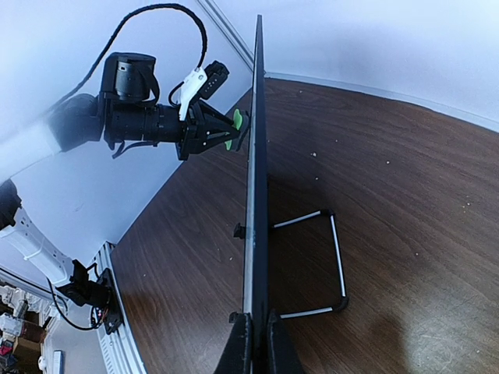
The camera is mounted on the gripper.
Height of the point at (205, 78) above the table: 23.3 centimetres
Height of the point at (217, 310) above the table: 0.0 centimetres
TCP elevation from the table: 25.6 centimetres
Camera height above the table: 34.7 centimetres
